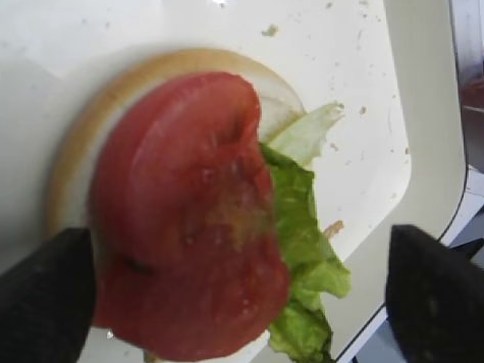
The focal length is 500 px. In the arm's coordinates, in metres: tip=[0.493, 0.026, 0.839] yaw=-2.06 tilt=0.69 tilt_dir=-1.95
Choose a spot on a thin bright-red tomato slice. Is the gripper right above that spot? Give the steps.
Thin bright-red tomato slice: pixel (189, 216)
Going straight down, the gripper lands at: (195, 233)
Error right in the picture ≈ -0.001 m
Error up in the picture ≈ 0.005 m
Picture right, in the arm's axes = (cos(yaw), sin(yaw)) = (cos(-2.06), sin(-2.06)) = (-0.470, -0.883)
Picture up, in the arm's axes = (-sin(yaw), cos(yaw)) = (0.883, -0.470)
Move = error right · picture right + error up · picture up = -0.001 · (-0.470, -0.883) + 0.005 · (0.883, -0.470) = (0.005, -0.001) m
Target = tip + move = (0.493, 0.026) + (0.005, -0.001) = (0.498, 0.025) m
Length of the move = √(0.005² + (-0.001)²) = 0.005 m
Lined up (within 0.02 m)? 0.005 < 0.02, so yes
